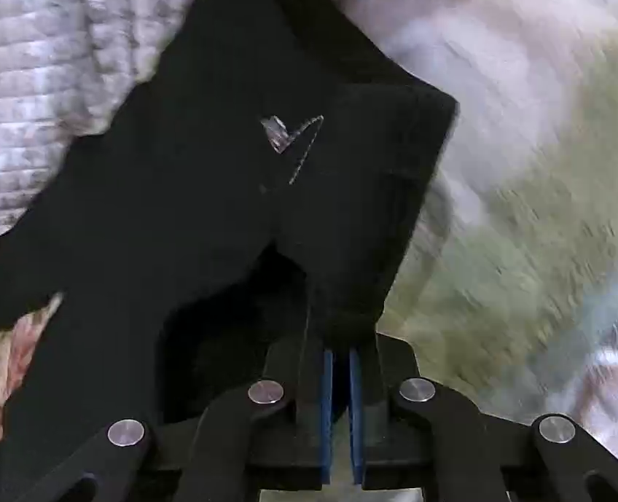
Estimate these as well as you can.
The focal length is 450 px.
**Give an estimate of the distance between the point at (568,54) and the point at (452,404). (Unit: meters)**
0.117 meters

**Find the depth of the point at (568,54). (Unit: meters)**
0.119 meters

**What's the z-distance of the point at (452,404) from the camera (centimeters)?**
7.7 centimeters

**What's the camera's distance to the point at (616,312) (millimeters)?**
106 millimeters

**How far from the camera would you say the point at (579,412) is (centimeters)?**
11.1 centimeters

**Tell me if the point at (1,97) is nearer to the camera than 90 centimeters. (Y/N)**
Y

